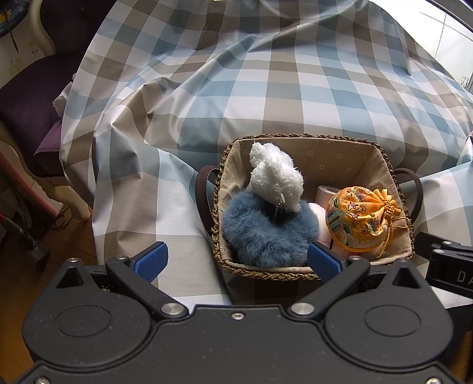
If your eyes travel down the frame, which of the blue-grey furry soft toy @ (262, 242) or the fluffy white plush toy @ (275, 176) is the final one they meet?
the blue-grey furry soft toy
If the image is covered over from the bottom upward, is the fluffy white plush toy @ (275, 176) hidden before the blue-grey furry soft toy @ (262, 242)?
no
